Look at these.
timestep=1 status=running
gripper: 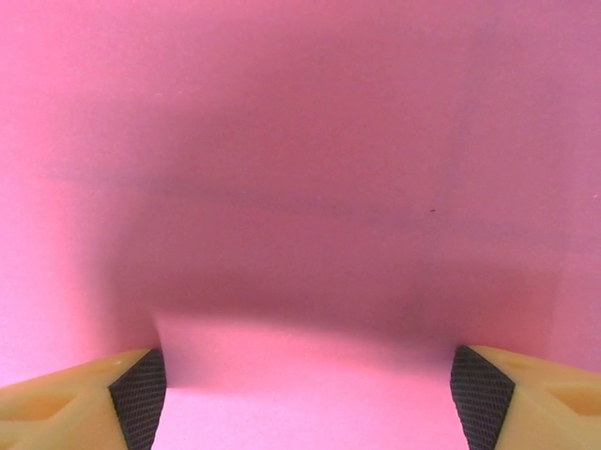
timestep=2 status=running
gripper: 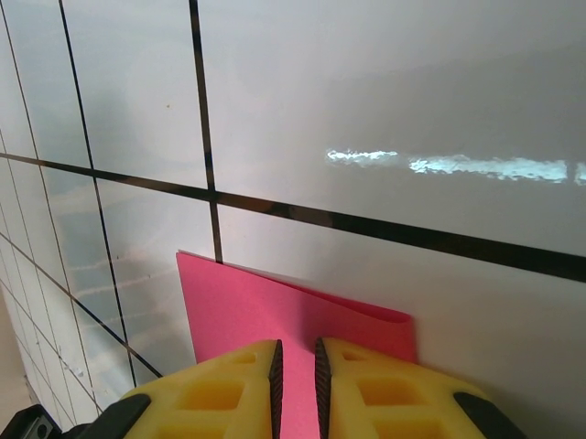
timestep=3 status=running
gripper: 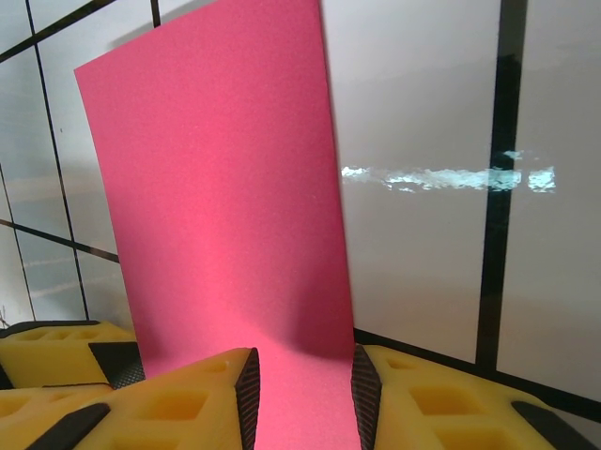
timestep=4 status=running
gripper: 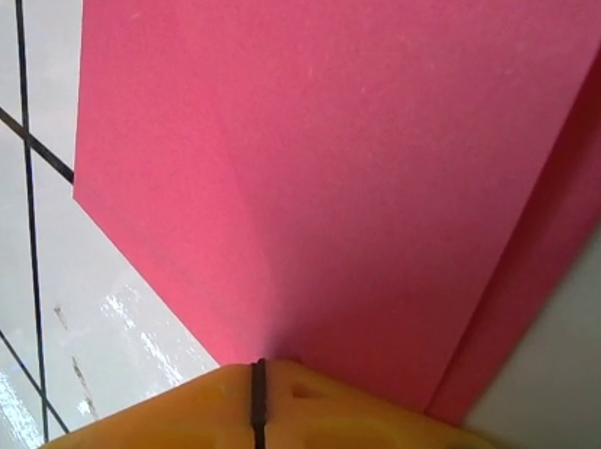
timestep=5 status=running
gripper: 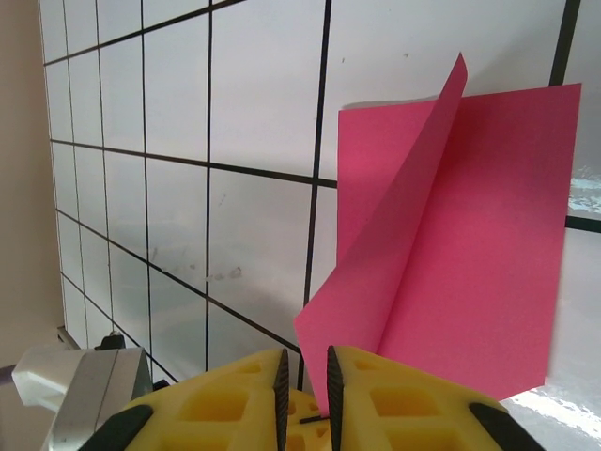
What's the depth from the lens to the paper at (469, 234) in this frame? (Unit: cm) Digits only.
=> 14.3
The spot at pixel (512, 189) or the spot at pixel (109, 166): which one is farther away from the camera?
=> spot at pixel (109, 166)
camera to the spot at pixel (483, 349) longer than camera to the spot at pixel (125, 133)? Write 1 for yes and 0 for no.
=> 0
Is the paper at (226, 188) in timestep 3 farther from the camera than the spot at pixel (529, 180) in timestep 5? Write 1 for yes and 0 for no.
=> 0
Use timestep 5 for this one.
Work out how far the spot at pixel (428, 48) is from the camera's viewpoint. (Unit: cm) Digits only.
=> 14.6
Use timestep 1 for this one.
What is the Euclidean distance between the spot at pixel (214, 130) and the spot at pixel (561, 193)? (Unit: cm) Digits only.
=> 7.3
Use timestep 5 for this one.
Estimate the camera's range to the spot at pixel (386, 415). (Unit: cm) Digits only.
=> 7.1
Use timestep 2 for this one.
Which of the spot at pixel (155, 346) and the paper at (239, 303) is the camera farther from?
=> spot at pixel (155, 346)
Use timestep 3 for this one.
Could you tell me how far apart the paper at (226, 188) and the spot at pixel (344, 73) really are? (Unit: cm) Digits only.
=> 4.6
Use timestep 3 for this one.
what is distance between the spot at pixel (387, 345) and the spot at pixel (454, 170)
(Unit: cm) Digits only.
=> 4.4
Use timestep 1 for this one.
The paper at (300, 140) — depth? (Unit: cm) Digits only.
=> 7.5
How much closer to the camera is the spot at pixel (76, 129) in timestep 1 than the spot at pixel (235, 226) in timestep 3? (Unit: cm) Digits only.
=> 3.2
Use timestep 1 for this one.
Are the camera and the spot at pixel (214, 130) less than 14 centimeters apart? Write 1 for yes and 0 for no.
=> 1
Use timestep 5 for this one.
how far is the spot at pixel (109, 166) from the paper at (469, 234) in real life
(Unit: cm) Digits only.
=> 37.1
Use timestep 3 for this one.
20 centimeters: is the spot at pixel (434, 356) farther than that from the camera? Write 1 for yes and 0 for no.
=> 0
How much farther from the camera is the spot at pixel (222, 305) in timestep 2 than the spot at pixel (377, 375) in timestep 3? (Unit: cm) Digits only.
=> 4.9
